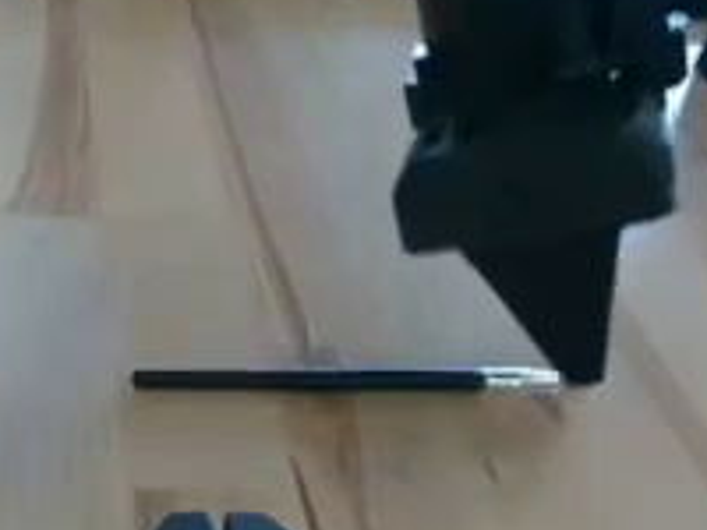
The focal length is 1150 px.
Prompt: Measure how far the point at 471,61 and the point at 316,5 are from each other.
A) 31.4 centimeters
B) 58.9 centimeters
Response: A

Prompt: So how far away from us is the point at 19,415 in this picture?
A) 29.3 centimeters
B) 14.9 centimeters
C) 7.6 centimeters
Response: A

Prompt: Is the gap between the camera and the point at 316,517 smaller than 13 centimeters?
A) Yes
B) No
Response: B

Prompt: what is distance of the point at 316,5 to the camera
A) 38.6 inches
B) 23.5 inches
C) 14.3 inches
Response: B

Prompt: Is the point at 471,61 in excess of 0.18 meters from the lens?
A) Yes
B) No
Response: A

